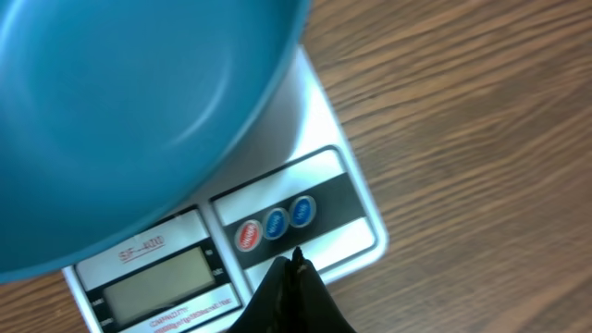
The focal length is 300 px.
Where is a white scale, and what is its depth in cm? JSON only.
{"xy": [171, 282], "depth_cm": 14.6}
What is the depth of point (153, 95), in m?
0.134
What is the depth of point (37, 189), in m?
0.116
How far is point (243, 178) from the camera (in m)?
0.148
